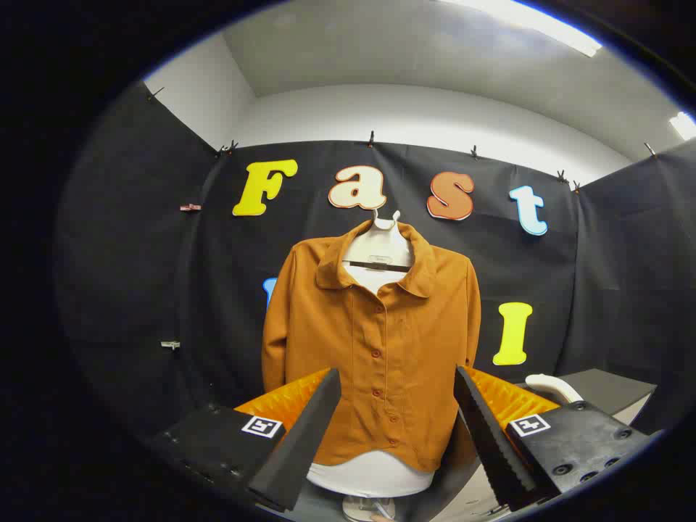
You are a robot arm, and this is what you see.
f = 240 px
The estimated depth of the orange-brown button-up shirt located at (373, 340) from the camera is 418 mm.
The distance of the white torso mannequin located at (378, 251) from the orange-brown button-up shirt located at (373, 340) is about 204 mm.
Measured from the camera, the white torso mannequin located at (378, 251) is 483 mm away.
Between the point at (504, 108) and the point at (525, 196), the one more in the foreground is the point at (525, 196).
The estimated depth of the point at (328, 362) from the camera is 419 mm.
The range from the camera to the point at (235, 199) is 1021 mm.
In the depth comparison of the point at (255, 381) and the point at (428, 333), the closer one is the point at (428, 333).
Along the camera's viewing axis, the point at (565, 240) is 807 mm out.
